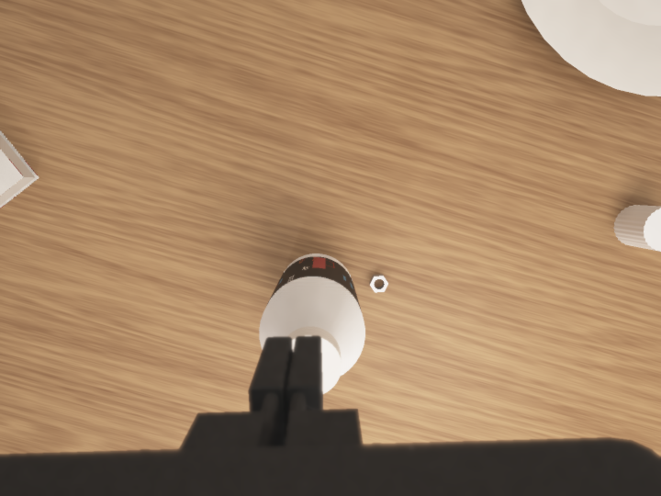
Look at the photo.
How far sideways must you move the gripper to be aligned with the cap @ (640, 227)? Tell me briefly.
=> 239 mm to the right.
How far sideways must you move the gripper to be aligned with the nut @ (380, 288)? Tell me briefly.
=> 54 mm to the right.
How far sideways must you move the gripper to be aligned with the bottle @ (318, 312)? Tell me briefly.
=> 6 mm to the right.
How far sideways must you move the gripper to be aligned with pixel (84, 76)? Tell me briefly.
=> 169 mm to the left.
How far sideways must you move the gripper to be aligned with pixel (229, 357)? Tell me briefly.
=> 69 mm to the left.
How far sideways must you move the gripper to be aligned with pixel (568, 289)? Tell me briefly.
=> 207 mm to the right.
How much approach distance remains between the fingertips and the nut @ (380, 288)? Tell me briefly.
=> Estimated 202 mm.
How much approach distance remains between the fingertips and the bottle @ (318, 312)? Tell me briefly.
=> Something like 88 mm.
